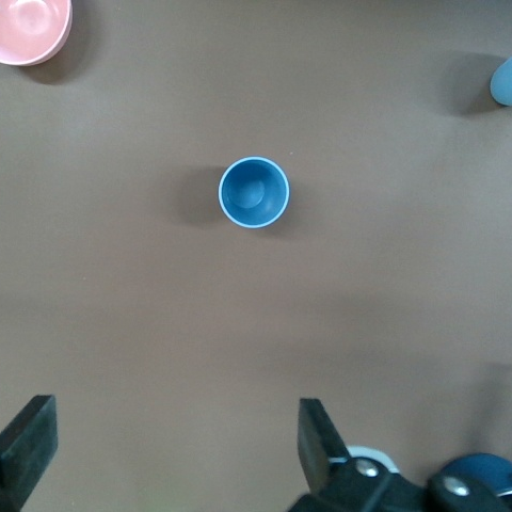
- Please report the distance between the fingertips and the blue cup located at (254,186).
- Around 42.9 centimetres to the blue cup located at (254,186).
